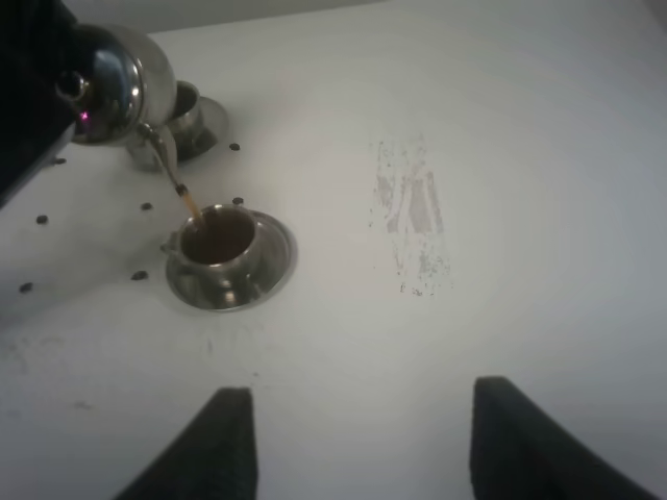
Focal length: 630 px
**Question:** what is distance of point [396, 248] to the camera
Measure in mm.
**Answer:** 463 millimeters.

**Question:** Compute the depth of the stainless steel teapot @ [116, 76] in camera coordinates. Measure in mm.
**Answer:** 346 millimeters.

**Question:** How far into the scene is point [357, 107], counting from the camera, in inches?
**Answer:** 22.6 inches.

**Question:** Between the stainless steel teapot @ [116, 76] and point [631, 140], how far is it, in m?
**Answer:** 0.388 meters.

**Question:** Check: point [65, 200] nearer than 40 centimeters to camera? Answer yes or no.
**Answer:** No.

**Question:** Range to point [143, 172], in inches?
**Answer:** 21.7 inches.

